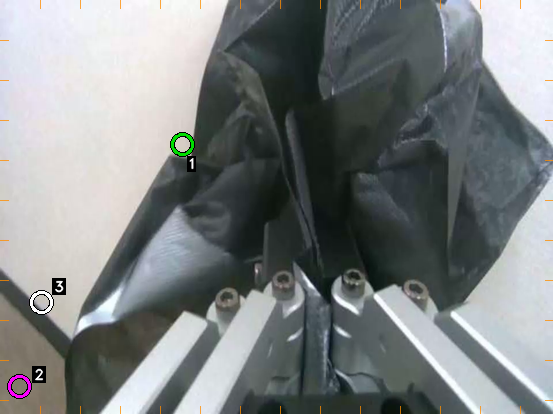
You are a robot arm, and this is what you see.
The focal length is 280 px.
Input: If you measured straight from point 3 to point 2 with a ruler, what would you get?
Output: The distance separating point 3 and point 2 is roughly 13 centimeters.
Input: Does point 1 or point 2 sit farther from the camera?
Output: Comparing point 2 and point 1, the more distant object is point 2.
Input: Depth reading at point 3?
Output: In camera coordinates, point 3 has a depth of 65 centimeters.
